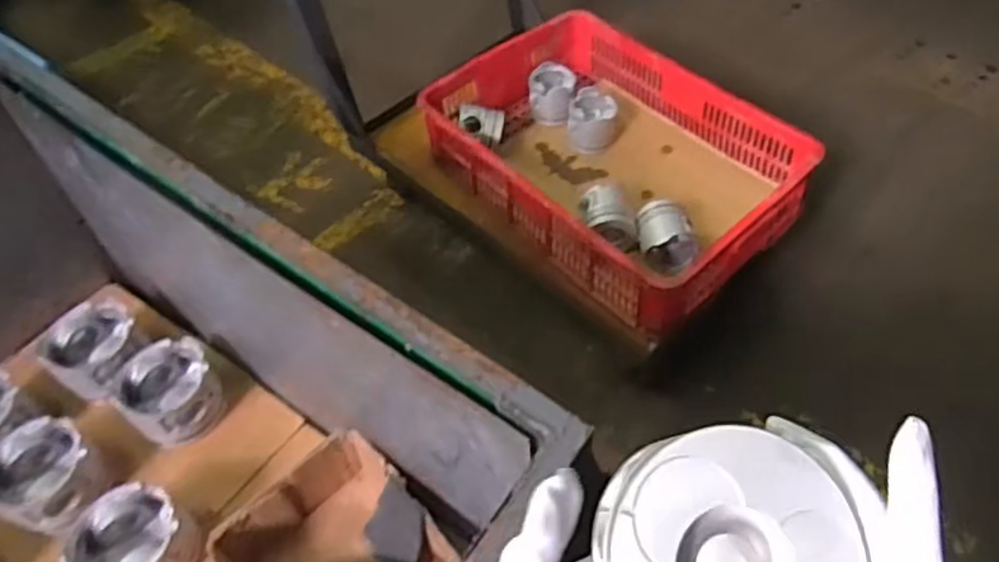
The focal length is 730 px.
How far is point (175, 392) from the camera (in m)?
0.814
